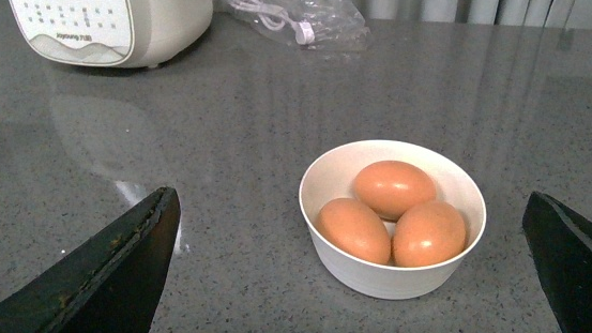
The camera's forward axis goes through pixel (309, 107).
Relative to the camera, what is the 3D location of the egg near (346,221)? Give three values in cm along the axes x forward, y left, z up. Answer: 25.8, -2.2, -6.8
